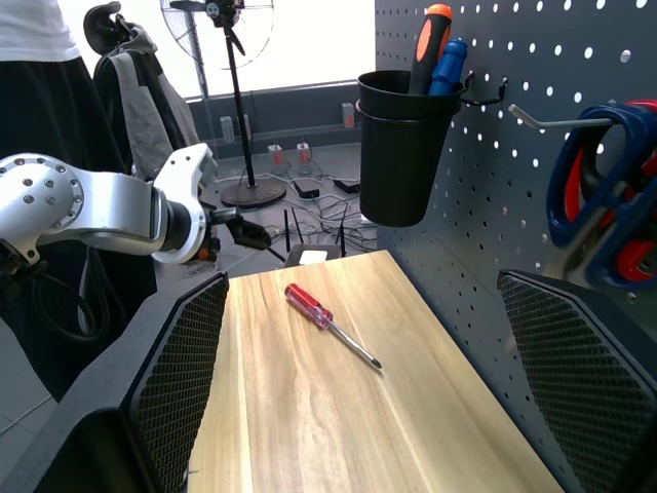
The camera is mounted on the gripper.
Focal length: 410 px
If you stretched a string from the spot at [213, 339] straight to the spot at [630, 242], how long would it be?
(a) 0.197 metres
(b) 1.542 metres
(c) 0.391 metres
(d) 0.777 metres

a

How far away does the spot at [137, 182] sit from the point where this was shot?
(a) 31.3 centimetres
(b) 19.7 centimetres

a

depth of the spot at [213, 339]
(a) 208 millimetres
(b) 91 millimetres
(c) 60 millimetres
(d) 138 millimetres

b

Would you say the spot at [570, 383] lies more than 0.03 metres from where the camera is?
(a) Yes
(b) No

a

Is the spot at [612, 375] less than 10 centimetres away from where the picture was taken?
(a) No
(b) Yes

b

